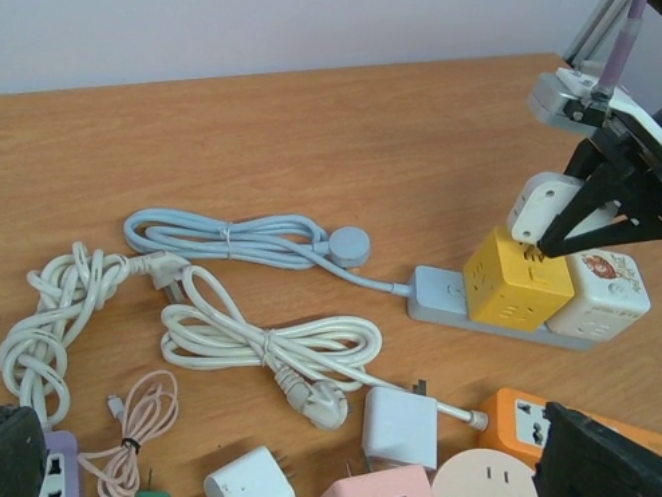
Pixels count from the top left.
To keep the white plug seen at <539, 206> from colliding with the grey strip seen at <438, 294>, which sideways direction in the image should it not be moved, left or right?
left
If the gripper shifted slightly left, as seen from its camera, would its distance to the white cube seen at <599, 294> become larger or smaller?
larger
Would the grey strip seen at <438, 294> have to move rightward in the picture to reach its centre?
no
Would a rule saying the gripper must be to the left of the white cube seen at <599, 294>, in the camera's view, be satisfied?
yes
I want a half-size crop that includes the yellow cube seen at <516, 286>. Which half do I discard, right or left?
left
